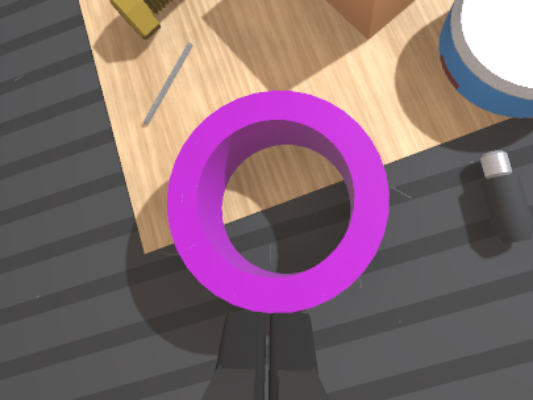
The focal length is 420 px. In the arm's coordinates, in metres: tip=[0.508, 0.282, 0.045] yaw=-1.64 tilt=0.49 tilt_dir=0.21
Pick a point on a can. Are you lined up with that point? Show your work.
Can: pixel (524, 34)
Going straight down, the gripper lands at: (295, 299)
Gap right in the image ≈ 0.113 m
Gap up in the image ≈ 0.129 m
Image right, in the arm's axes = (cos(yaw), sin(yaw)) = (cos(-1.64), sin(-1.64)) = (-0.069, -0.998)
Image up, in the arm's axes = (-sin(yaw), cos(yaw)) = (0.998, -0.069)
Move = gap right × image right + gap up × image up = 0.113 × (-0.069, -0.998) + 0.129 × (0.998, -0.069) = (0.121, -0.122) m
New position = tip + move = (0.508, 0.282) + (0.121, -0.122) = (0.629, 0.160) m
Distance to move = √(0.121² + (-0.122)²) = 0.172 m
Lined up (within 0.02 m)? 0.172 ≥ 0.02, so no
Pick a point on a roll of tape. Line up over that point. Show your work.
Roll of tape: pixel (223, 158)
Going straight down, the gripper lands at: (295, 299)
Gap right in the image ≈ -0.041 m
Gap up in the image ≈ 0.070 m
Image right, in the arm's axes = (cos(yaw), sin(yaw)) = (cos(-1.64), sin(-1.64)) = (-0.069, -0.998)
Image up, in the arm's axes = (-sin(yaw), cos(yaw)) = (0.998, -0.069)
Move = gap right × image right + gap up × image up = -0.041 × (-0.069, -0.998) + 0.070 × (0.998, -0.069) = (0.073, 0.036) m
New position = tip + move = (0.508, 0.282) + (0.073, 0.036) = (0.581, 0.318) m
Distance to move = √(0.073² + 0.036²) = 0.081 m
Already lined up (within 0.02 m)? 0.081 ≥ 0.02, so no
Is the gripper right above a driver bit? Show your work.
Driver bit: pixel (167, 83)
Going straight down, the gripper lands at: (295, 299)
Gap right in the image ≈ -0.087 m
Gap up in the image ≈ 0.127 m
Image right, in the arm's axes = (cos(yaw), sin(yaw)) = (cos(-1.64), sin(-1.64)) = (-0.069, -0.998)
Image up, in the arm's axes = (-sin(yaw), cos(yaw)) = (0.998, -0.069)
Move = gap right × image right + gap up × image up = -0.087 × (-0.069, -0.998) + 0.127 × (0.998, -0.069) = (0.133, 0.078) m
New position = tip + move = (0.508, 0.282) + (0.133, 0.078) = (0.641, 0.360) m
Distance to move = √(0.133² + 0.078²) = 0.154 m
Lined up (within 0.02 m)? 0.154 ≥ 0.02, so no
